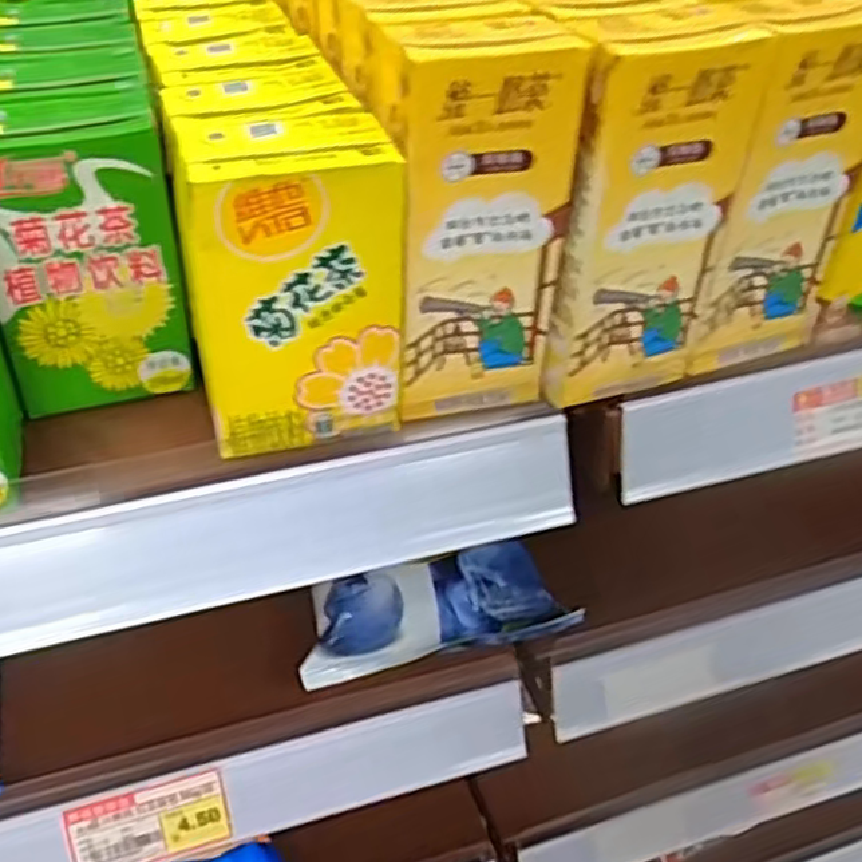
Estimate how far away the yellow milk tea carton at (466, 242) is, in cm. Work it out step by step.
Edge pixels: (476, 18), (502, 407)
Actual size ≈ 13.6 cm
Apparent size = √((502 − 476)² + (407 − 18)²) = 390 px
Focal length ≈ 880 px
Depth = focal length × actual size ÷ apparent size = 880 × 13.6 ÷ 390 = 30.7 cm
